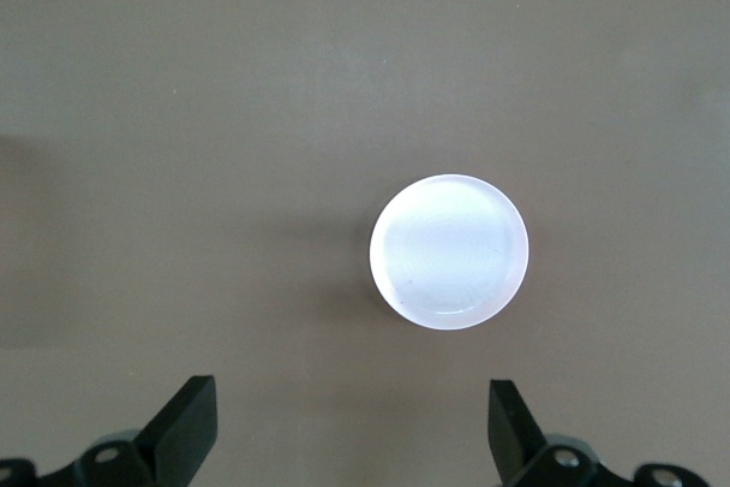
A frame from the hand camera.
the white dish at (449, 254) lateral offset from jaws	Right 8.9 cm.
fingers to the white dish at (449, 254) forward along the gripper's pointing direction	39.0 cm.
